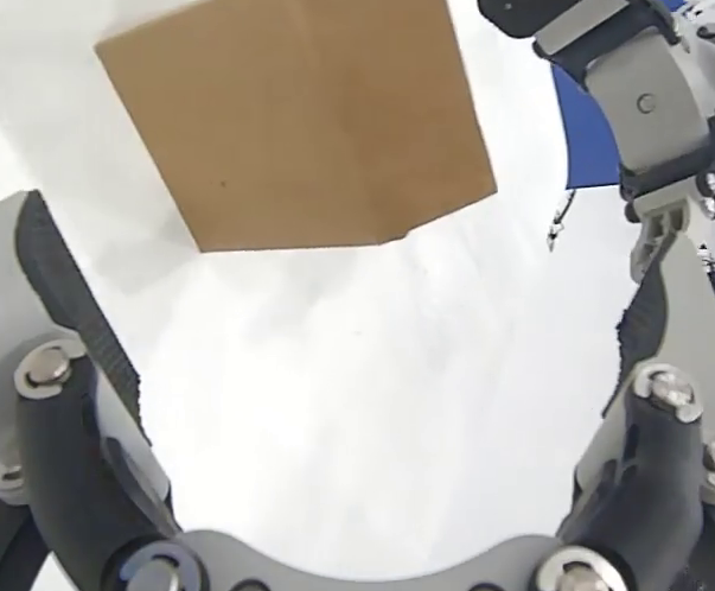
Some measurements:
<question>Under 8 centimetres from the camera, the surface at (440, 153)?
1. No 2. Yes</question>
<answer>1</answer>
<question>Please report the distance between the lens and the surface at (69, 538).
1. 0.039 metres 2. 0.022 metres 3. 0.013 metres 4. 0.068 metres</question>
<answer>4</answer>
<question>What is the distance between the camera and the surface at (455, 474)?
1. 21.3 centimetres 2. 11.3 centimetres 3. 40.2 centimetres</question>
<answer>3</answer>
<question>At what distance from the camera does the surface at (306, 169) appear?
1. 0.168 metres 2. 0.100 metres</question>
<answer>1</answer>
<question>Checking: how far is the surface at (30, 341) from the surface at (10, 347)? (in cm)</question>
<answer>0.3 centimetres</answer>
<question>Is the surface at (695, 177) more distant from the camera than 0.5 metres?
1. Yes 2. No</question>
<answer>2</answer>
